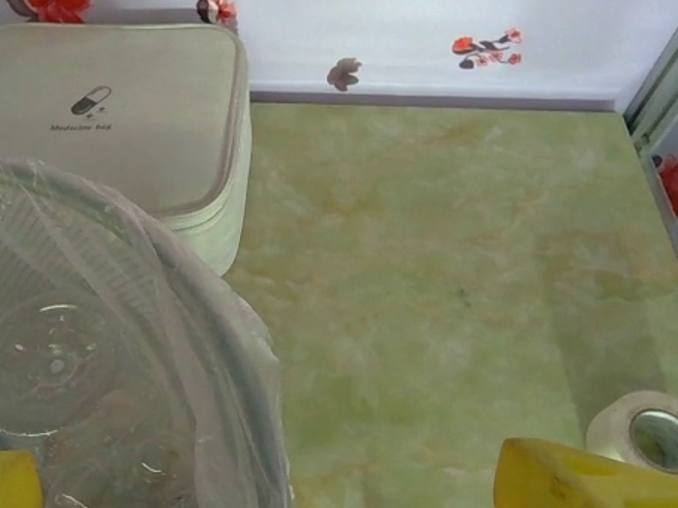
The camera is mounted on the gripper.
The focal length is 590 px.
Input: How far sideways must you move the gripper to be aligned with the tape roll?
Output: Right: 26.4 cm.
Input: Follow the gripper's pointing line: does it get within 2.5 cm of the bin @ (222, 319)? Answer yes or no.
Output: Yes.
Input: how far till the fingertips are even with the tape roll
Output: 22.2 cm.
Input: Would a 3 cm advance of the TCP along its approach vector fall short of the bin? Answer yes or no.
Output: Yes.
